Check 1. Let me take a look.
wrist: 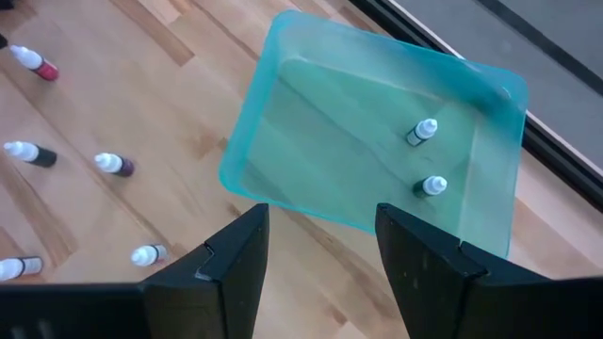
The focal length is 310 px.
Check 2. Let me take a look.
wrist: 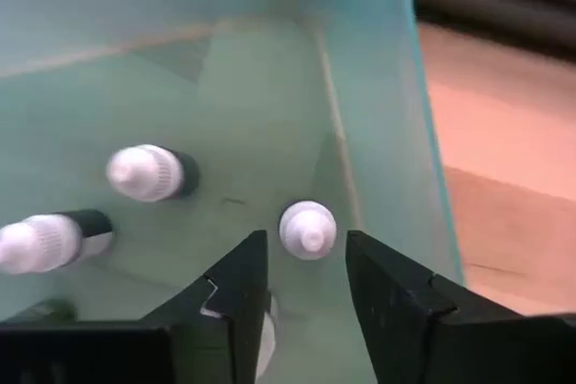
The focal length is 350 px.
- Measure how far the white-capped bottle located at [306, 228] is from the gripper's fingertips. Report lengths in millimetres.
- It's 13 millimetres.
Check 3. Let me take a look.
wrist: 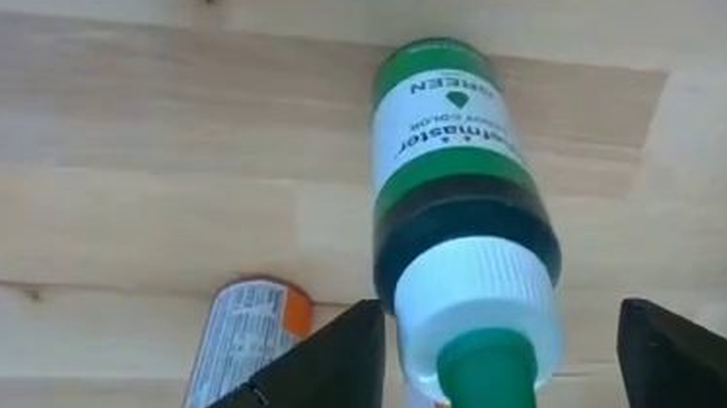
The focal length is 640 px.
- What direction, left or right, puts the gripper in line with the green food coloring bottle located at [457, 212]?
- The answer is left.
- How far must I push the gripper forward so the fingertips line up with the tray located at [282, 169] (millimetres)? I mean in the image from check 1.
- I'd say 212 millimetres.
